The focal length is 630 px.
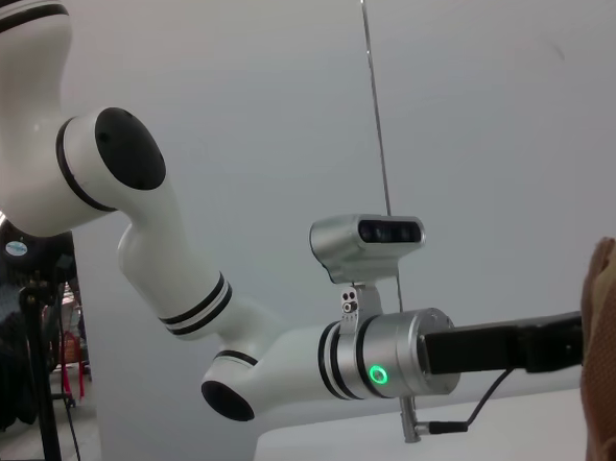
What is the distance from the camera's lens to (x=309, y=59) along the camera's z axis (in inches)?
30.69

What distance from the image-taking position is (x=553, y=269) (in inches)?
31.05

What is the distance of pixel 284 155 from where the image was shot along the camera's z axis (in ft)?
2.57

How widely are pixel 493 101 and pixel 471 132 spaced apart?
0.05 m

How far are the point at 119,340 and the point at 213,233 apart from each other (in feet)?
0.60

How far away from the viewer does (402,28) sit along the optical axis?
780mm

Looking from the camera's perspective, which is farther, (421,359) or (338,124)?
(338,124)

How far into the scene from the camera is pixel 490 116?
0.78m

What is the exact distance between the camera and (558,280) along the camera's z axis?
789mm

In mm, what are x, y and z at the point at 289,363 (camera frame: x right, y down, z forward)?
(-15, 106, 504)

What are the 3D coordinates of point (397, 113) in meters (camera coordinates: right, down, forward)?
(0.111, -0.146, 0.783)

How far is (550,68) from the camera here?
0.78 metres

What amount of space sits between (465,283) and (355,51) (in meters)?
0.32

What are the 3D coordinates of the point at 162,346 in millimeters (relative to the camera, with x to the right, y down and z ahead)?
(-184, 148, 807)

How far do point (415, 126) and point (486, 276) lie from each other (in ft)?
0.68

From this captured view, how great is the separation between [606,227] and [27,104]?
0.66m

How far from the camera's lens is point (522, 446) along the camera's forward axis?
658 mm

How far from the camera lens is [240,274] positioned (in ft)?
2.61

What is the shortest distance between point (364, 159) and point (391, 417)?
1.063 ft

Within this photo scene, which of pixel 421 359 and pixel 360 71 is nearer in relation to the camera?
pixel 421 359

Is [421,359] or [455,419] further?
[455,419]
